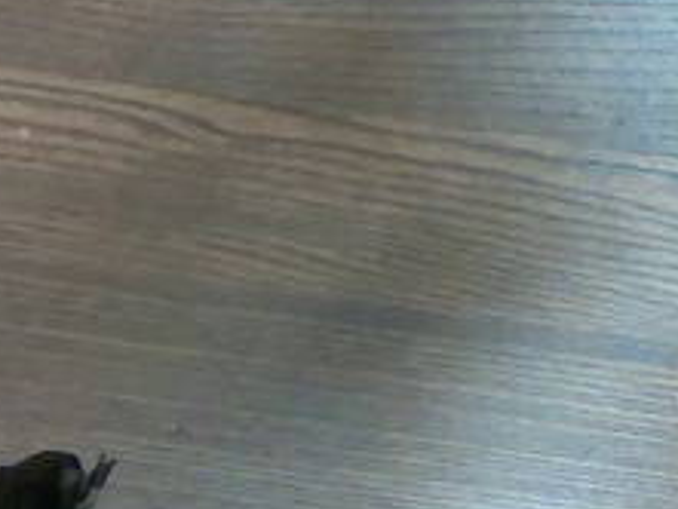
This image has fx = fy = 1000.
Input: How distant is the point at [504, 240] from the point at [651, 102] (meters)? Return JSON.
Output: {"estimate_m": 0.078}
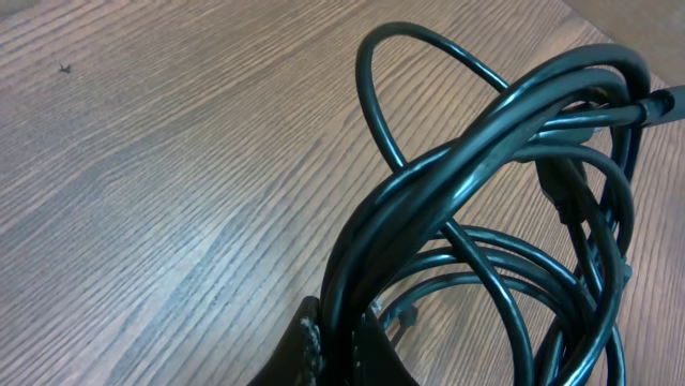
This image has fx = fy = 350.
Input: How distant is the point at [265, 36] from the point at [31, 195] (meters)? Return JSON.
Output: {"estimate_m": 0.241}
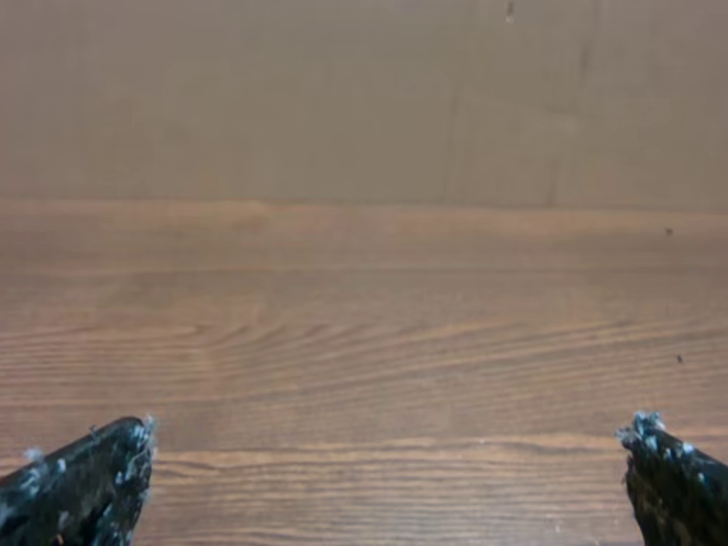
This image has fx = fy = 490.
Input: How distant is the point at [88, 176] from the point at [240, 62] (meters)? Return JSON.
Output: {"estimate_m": 0.224}
